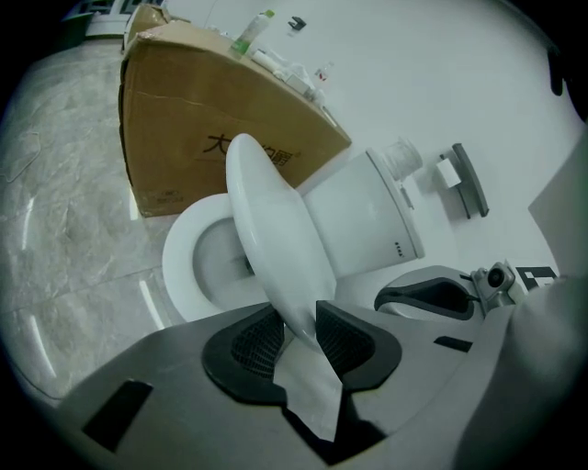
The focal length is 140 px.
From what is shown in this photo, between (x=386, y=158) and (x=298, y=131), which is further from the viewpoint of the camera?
(x=298, y=131)

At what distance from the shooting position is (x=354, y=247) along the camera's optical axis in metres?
0.42

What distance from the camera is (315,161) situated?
2.112 ft

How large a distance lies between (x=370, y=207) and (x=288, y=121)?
36.6 centimetres

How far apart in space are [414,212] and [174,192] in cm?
97.9

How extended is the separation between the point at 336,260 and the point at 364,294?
435 millimetres

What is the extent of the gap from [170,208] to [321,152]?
0.72 m

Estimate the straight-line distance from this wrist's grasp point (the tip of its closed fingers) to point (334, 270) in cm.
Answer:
38.9

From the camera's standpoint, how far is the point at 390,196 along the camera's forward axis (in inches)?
13.16

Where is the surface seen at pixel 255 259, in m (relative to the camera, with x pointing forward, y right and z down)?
(0.080, -0.025, 0.016)

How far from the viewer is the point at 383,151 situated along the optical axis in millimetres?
337

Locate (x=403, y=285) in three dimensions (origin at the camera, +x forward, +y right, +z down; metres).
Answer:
(0.100, 0.093, 0.045)

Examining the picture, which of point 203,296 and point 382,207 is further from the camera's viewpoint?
point 382,207

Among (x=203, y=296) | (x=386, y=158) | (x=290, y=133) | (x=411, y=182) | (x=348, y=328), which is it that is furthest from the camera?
(x=411, y=182)

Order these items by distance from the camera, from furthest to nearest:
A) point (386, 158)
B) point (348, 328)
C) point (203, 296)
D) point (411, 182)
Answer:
point (411, 182) > point (386, 158) > point (203, 296) > point (348, 328)

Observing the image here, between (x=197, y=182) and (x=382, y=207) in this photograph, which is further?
(x=197, y=182)

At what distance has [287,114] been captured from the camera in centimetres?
33.5

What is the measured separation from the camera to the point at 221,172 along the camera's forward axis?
450 mm

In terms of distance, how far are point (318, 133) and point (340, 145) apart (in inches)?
7.01

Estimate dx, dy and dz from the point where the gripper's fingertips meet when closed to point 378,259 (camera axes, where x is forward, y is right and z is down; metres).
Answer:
(0.272, 0.236, 0.026)

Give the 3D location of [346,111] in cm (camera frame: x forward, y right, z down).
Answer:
(56.1, 25.7, -63.3)

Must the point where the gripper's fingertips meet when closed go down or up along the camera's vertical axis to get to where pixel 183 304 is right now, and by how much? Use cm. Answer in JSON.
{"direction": "down", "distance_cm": 6.8}

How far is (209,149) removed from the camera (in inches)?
13.21

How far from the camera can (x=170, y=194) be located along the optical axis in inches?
15.82

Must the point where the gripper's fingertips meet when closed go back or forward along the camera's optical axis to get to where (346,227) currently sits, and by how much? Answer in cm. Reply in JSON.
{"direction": "forward", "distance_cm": 31.9}

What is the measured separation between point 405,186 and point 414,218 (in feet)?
0.47

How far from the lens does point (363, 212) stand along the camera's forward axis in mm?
392
